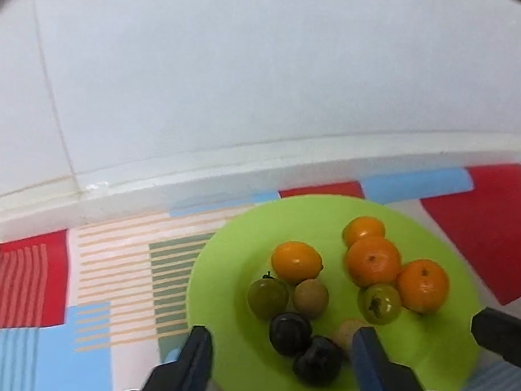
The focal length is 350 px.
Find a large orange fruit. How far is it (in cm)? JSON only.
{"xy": [294, 261], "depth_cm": 25.0}
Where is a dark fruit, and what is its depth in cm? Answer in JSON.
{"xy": [291, 331], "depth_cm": 21.2}
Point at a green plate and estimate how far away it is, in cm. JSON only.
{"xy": [436, 346], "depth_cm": 22.0}
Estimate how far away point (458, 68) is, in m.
0.308
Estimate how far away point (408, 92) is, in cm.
31.7
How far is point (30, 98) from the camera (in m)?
0.209
